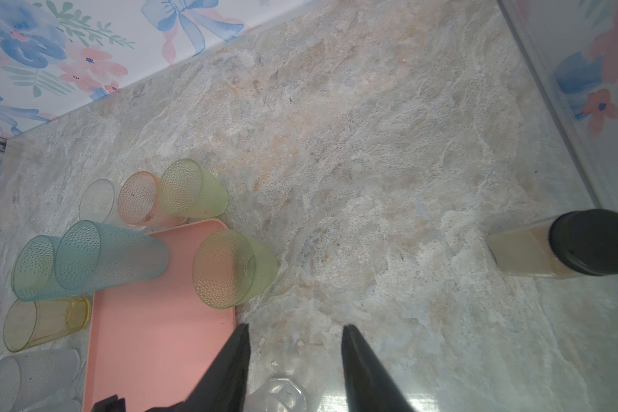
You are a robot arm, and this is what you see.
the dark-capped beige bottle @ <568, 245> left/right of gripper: right
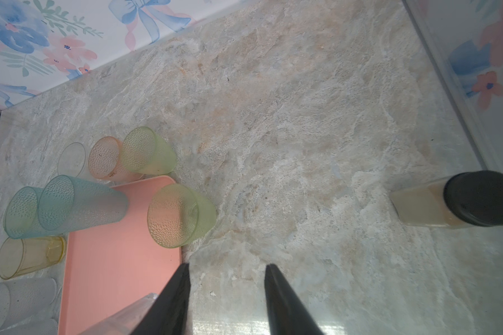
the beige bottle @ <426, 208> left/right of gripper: right
